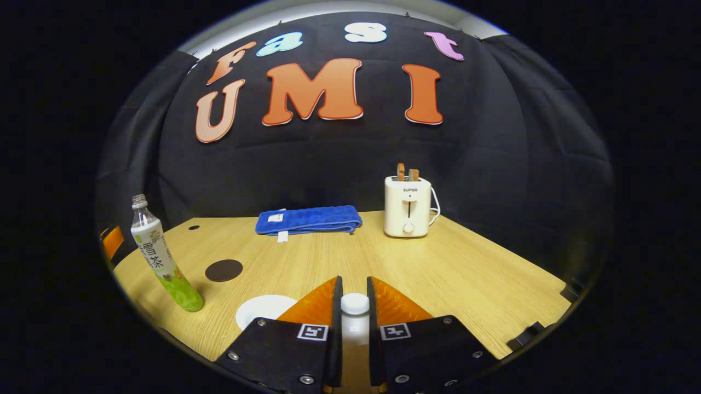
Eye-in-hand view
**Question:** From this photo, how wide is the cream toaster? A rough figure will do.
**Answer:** 5in.

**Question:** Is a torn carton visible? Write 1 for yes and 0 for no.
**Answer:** 0

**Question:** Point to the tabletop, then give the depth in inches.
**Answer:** (465, 274), 10in

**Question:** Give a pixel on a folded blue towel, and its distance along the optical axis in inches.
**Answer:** (310, 220), 24in

